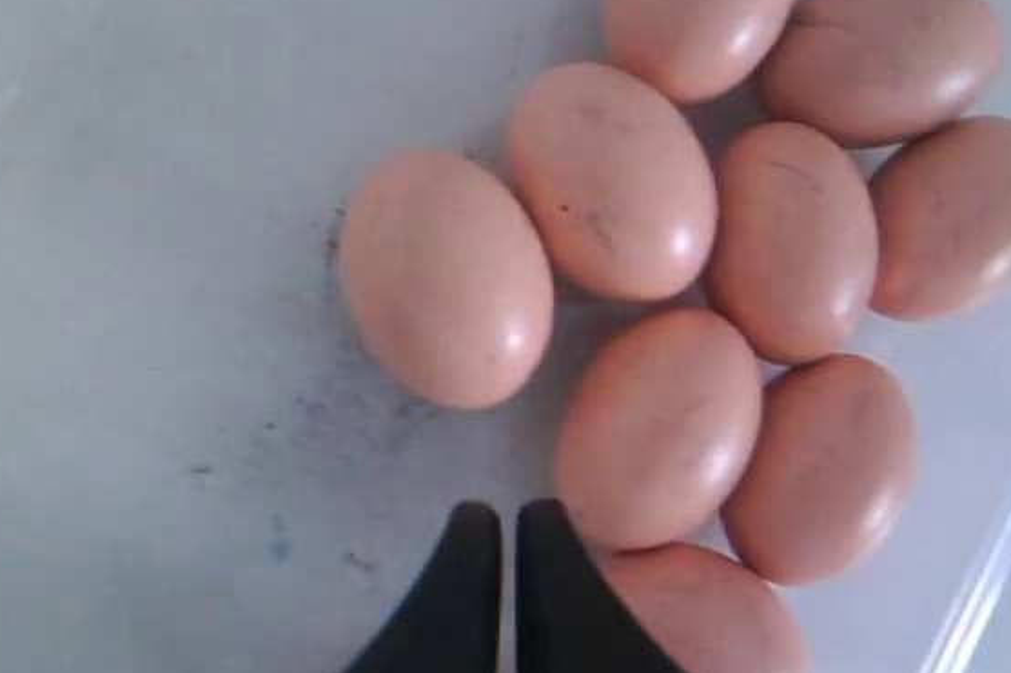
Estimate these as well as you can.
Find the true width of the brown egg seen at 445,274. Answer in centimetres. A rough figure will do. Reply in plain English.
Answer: The real width of the brown egg seen at 445,274 is roughly 4cm.
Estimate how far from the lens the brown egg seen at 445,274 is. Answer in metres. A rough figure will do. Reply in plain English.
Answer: The estimated depth of the brown egg seen at 445,274 from the camera is 0.18m.
